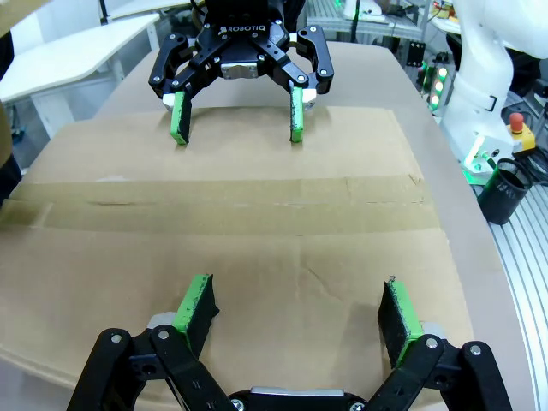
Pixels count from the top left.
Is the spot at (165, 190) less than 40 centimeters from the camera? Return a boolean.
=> True
